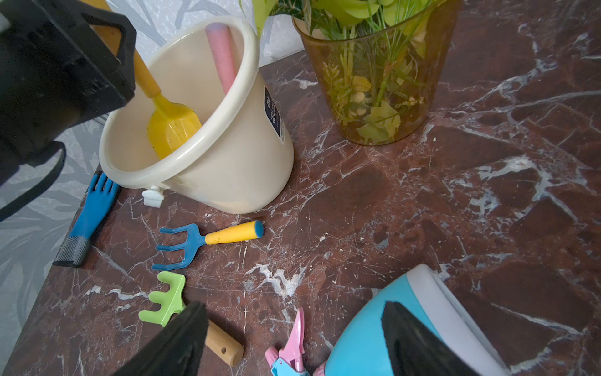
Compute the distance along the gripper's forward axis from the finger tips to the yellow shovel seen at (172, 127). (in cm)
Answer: 19.7
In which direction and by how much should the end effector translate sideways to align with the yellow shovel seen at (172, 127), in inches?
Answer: 5.9 to the left
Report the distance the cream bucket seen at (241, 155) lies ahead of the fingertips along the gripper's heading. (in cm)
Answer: 16.2
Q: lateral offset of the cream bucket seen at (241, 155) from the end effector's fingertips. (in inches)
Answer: 2.4 to the left
